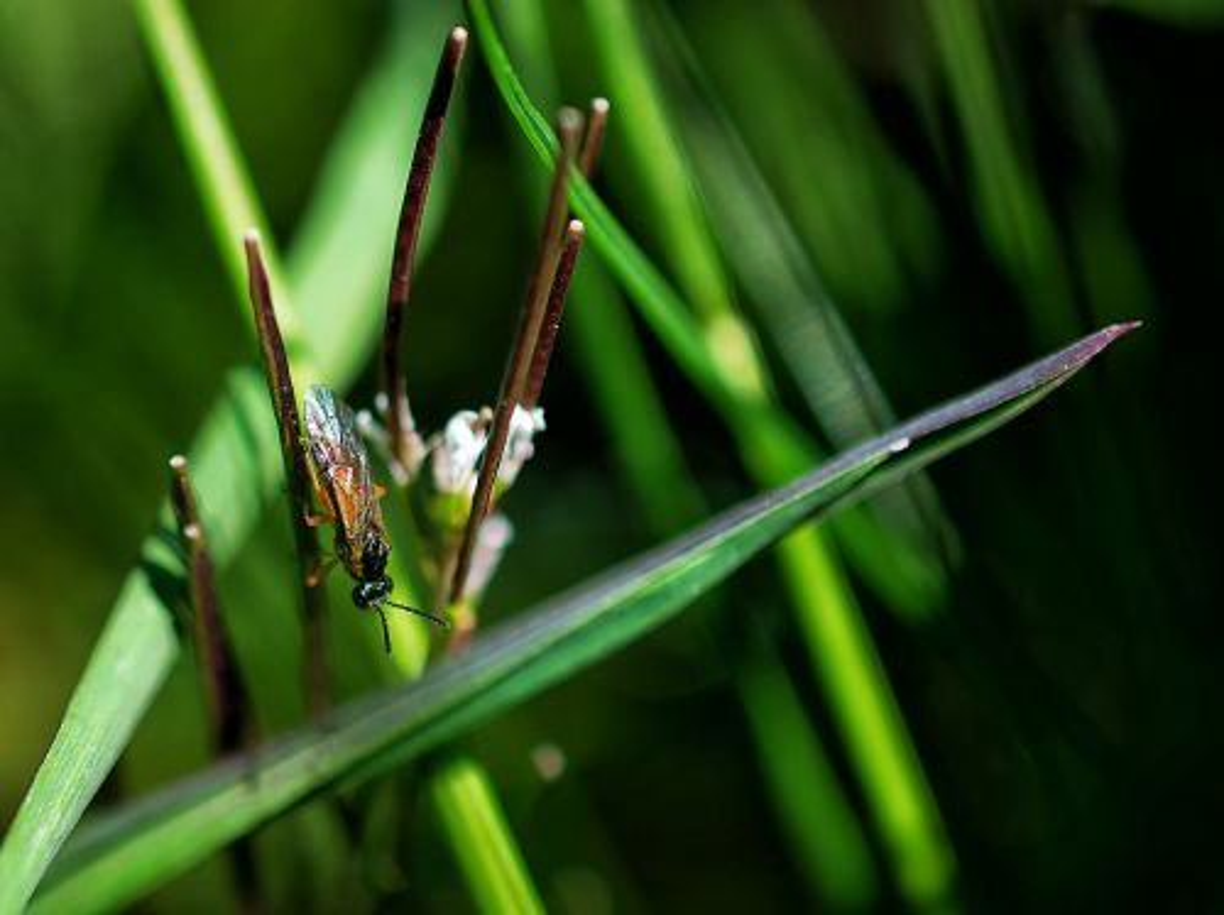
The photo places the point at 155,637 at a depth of 0.09 m.
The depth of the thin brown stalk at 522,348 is 0.08 m.
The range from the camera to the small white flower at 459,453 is 0.09 m.
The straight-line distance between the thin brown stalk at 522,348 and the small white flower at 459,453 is 0.01 m.
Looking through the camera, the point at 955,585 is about 0.11 m away.
